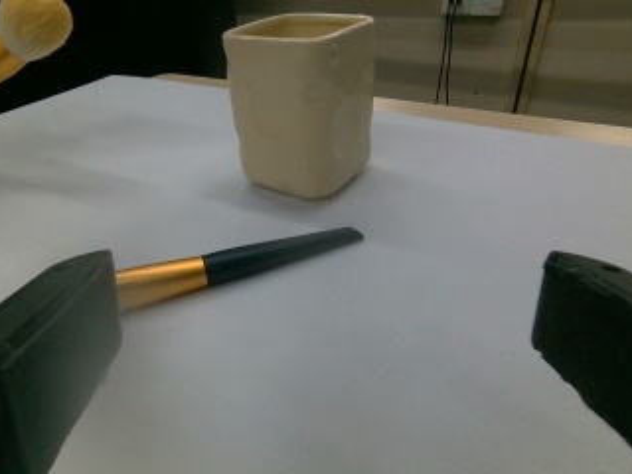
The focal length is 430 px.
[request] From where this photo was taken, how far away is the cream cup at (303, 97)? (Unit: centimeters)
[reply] 25.7 cm
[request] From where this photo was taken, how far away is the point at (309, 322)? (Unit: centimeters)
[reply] 21.3 cm
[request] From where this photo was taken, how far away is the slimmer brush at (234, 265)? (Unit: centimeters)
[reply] 23.6 cm
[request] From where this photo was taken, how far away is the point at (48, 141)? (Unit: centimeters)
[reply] 43.1 cm
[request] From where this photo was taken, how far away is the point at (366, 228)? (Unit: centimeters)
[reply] 27.8 cm
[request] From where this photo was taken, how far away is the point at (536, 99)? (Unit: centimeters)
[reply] 137.3 cm
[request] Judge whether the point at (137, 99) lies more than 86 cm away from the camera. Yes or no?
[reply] No
